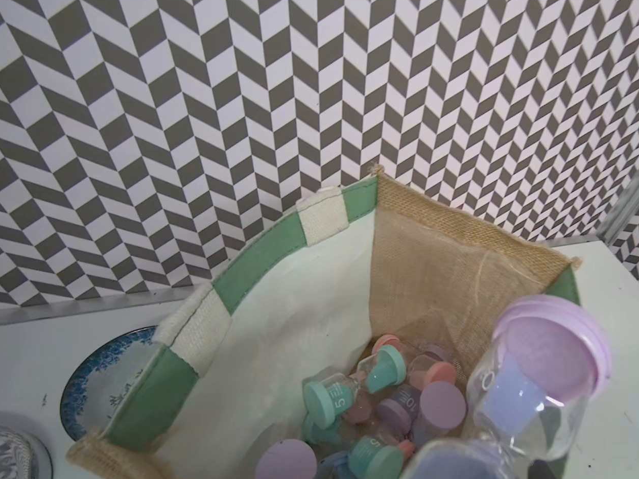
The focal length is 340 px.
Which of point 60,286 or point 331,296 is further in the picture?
point 60,286

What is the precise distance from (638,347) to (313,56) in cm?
60.2

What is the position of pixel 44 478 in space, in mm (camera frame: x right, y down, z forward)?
(-240, 203, 359)

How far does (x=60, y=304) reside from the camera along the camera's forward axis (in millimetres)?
510

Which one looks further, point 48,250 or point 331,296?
point 48,250

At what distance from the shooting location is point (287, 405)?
1.111 ft

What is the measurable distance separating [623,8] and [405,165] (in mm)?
320

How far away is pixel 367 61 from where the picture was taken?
1.255 feet

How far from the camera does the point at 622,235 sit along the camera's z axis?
61.9 cm

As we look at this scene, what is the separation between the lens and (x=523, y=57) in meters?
0.399

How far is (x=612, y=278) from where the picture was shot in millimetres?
531

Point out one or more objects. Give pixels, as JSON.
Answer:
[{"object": "lilac hourglass", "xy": [533, 393]}]

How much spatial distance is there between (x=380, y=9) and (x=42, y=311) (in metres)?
0.511

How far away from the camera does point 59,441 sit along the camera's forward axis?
38.6 cm

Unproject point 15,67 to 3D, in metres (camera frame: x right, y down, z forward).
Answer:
(-0.236, -0.127, 0.361)

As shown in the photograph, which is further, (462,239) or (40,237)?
(40,237)

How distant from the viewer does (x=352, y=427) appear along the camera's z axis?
350 millimetres

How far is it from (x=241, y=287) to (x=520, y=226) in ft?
1.801
